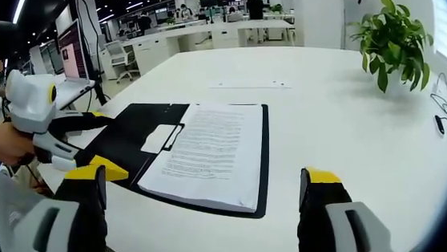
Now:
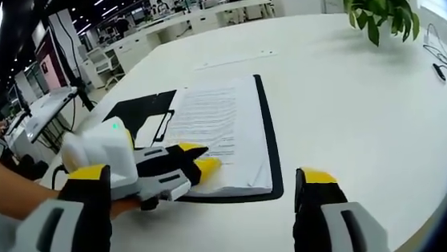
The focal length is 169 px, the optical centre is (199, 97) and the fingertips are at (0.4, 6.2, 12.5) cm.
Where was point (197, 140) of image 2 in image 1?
[201, 156]
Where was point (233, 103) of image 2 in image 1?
[238, 129]
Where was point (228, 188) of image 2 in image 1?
[220, 202]
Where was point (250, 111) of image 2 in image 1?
[252, 138]
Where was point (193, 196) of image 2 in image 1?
[190, 203]
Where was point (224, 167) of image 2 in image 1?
[221, 184]
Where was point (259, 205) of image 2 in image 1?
[244, 220]
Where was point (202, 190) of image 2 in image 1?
[198, 200]
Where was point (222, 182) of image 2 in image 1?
[216, 196]
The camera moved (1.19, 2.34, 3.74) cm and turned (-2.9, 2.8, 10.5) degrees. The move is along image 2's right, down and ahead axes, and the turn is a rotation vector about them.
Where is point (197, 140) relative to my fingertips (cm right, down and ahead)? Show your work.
Match in image 1: (201, 156)
Lens distortion: small
With the camera's turn undone = (201, 156) rotated by (2.9, -2.8, -10.5) degrees = (203, 146)
Parallax in x = 203 - 197 = 6 px, too small to triangulate
Depth ≈ 28.8 cm
Right of the camera ≈ -0.4 cm
Down from the camera ≈ 7.6 cm
From the fingertips = (right, down, depth) - fingertips = (-0.4, 7.6, 28.8) - (0.4, 6.2, 12.5) = (-0.8, 1.4, 16.3) cm
Is that point where the fingertips would close? no
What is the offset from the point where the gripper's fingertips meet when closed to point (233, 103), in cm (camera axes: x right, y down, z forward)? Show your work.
Match in image 1: (238, 129)
Lens distortion: small
With the camera's turn undone = (238, 129) rotated by (2.9, -2.8, -10.5) degrees = (233, 113)
Parallax in y = 113 - 103 = 10 px
Pixels from centre = 113 - 97 = 16 px
Depth = (focal length × move down - pixels from centre × move ahead) / parallax = (169 × 2.34 - 16 × 3.74) / 10 = (395.46 - 59.84) / 10 = 335.62 / 10 = 33.6 cm
Right of the camera = (x - centre x) × depth / focal length = (233 - 199) × 33.6 / 169 = 6.8 cm
Down from the camera = (y - centre y) × depth / focal length = (103 - 97) × 33.6 / 169 = 1.2 cm
From the fingertips = (right, down, depth) - fingertips = (6.8, 1.2, 33.6) - (0.4, 6.2, 12.5) = (6.4, -5.0, 21.1) cm
Is that point where the fingertips would close? no
